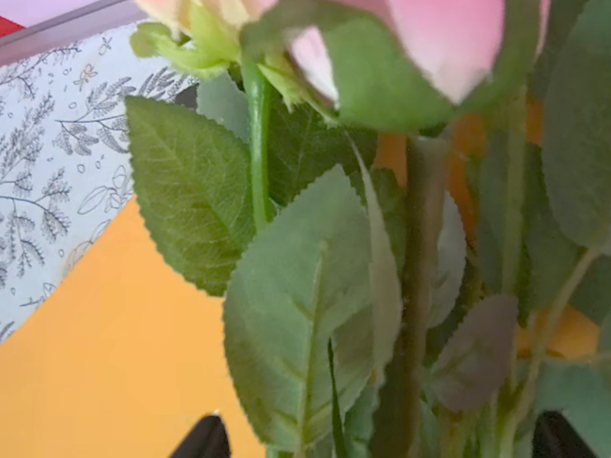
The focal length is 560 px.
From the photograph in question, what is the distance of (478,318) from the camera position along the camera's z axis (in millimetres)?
119

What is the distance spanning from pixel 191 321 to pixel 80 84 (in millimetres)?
148

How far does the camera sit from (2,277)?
0.998ft

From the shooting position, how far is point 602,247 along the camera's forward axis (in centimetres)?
10.0

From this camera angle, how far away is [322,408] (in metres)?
0.13

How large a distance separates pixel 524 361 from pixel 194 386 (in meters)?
0.12

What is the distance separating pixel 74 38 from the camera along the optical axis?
1.057 feet

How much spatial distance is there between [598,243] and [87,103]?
0.836ft

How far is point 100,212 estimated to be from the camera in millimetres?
263

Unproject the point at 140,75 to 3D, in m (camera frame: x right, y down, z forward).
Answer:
(-0.075, -0.068, 0.263)

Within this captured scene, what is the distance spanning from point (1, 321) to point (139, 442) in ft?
0.39

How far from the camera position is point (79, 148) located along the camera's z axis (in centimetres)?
28.4

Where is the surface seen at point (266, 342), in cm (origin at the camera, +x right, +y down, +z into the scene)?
(-0.7, 2.1, 12.5)

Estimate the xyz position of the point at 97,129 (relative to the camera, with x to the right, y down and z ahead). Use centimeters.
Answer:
(-9.7, -4.7, 27.8)

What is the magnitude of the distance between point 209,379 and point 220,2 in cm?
12.9

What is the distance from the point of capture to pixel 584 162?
0.10 m

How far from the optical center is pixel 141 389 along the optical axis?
0.23 metres
